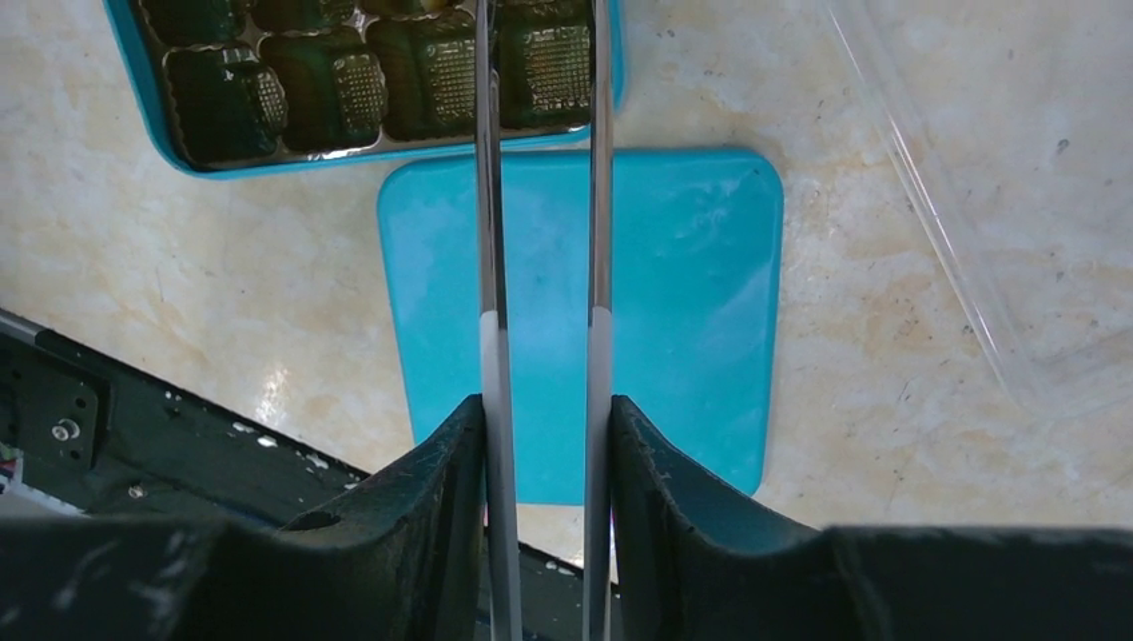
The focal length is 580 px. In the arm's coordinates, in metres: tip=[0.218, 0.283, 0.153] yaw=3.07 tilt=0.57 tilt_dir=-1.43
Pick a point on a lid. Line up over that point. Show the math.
Lid: at (993, 79)
Spot straight below the gripper: (593, 283)
Error right in the picture ≈ 0.158 m
Error up in the picture ≈ 0.090 m
Picture right, in the arm's axes = (cos(yaw), sin(yaw)) = (cos(3.07), sin(3.07)) = (-0.997, 0.072)
Picture up, in the arm's axes = (-sin(yaw), cos(yaw)) = (-0.072, -0.997)
Move = error right × picture right + error up × picture up = 0.158 × (-0.997, 0.072) + 0.090 × (-0.072, -0.997) = (-0.164, -0.078) m
Target = tip + move = (0.218, 0.283) + (-0.164, -0.078) = (0.054, 0.205) m
Length of the move = √((-0.164)² + (-0.078)²) = 0.182 m
Lined up already (within 0.02 m)? 0.182 ≥ 0.02, so no
